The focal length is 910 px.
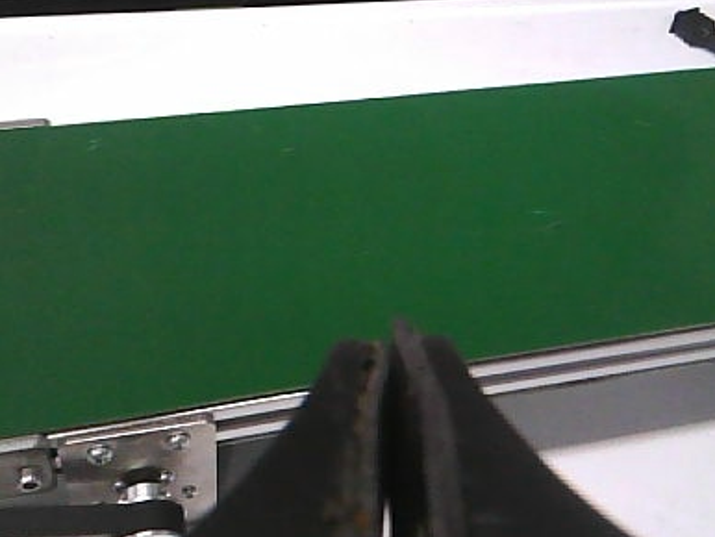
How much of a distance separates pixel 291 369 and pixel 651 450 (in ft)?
0.54

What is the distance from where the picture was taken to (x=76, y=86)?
1.671 ft

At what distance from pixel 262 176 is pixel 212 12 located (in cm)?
23.0

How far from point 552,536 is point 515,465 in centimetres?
1.3

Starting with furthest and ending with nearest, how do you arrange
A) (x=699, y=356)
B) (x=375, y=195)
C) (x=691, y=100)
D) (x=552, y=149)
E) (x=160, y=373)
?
(x=691, y=100)
(x=552, y=149)
(x=375, y=195)
(x=699, y=356)
(x=160, y=373)

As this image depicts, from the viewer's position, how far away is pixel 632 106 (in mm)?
423

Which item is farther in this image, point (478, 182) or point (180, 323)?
point (478, 182)

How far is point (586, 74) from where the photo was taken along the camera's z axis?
552 millimetres

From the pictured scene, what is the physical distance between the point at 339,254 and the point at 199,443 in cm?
8.8

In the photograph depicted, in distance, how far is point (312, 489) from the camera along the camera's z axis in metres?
0.08

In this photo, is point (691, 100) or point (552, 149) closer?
point (552, 149)

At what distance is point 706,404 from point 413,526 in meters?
0.33

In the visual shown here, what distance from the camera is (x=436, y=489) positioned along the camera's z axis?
8.6 centimetres

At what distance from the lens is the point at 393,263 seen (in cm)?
35.1

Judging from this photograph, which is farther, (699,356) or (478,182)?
(478,182)

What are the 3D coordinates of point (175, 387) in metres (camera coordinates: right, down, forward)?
(-0.061, 0.039, 0.310)

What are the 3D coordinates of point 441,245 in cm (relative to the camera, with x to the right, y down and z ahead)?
(3.3, -0.9, 35.9)

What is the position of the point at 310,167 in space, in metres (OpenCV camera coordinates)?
(-0.020, -0.043, 0.383)

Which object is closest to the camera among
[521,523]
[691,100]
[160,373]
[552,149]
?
[521,523]

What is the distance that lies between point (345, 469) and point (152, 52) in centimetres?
48.7

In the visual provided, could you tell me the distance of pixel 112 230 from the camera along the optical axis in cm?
35.4

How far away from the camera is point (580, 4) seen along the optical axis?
60.4 cm

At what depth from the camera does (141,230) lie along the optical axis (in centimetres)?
35.5
